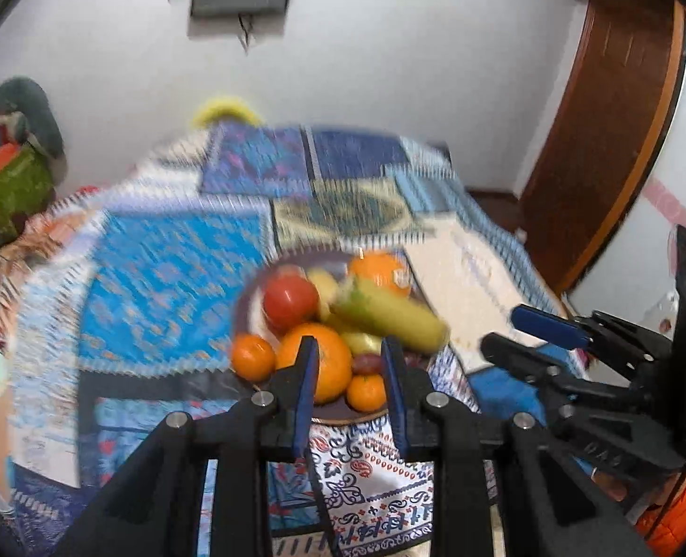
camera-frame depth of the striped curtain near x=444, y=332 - no striped curtain in view
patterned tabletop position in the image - x=163, y=269
